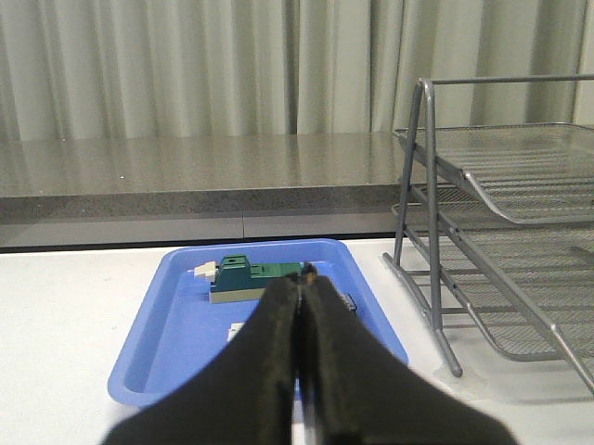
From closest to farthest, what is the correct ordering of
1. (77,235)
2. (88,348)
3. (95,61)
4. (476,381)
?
1. (476,381)
2. (88,348)
3. (77,235)
4. (95,61)

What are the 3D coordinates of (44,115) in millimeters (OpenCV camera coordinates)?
(-694, -237, 1255)

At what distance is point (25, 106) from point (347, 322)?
137.6cm

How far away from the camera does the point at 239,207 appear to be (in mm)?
746

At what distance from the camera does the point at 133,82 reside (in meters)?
1.24

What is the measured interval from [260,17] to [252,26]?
31 millimetres

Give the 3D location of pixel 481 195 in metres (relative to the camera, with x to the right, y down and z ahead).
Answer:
(0.154, -0.006, 0.385)

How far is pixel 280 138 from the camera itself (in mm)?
1230

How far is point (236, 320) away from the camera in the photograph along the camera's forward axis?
1.731 ft

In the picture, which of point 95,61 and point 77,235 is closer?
point 77,235

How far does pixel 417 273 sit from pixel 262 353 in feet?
1.81

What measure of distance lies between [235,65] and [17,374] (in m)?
0.94

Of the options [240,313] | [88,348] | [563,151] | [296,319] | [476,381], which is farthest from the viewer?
[563,151]

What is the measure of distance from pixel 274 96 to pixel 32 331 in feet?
2.92

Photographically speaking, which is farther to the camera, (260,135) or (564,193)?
(260,135)

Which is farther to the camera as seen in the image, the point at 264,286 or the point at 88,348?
the point at 264,286

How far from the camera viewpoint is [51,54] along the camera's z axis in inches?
47.86

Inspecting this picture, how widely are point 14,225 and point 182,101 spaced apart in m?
0.61

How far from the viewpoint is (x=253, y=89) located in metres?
1.28

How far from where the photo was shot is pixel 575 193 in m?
0.43

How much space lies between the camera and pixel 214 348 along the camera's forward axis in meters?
0.48

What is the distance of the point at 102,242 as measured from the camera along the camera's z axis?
0.76 metres

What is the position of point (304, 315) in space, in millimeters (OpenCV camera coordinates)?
(2, 26, 105)
